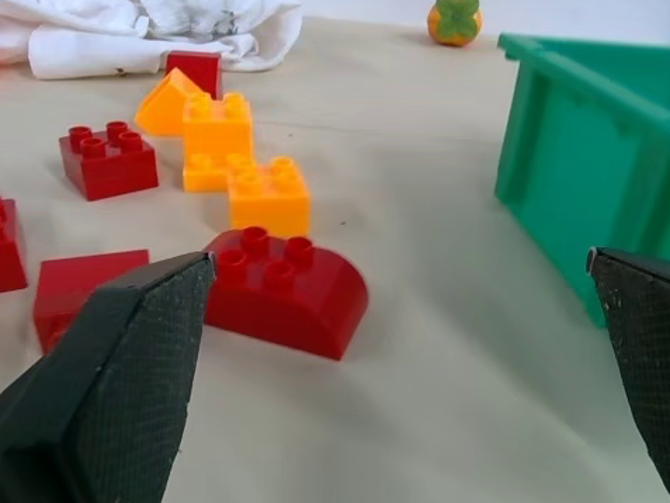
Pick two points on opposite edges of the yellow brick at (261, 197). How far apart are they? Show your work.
Real span ≈ 3.3 cm
Endpoints: (228, 197), (309, 197)
Span in the image = 309 - 228 = 81 px
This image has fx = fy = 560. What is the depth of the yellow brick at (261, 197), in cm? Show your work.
Distance from the camera = focal length * real span / span in the image = 560 * 3.3 / 81 = 22.8 cm
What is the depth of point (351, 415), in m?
0.165
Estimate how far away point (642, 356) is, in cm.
8.4
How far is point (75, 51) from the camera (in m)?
0.384
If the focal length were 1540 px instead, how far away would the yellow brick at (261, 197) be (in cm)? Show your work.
Distance from the camera = focal length * real span / span in the image = 1540 * 3.3 / 81 = 62.7 cm
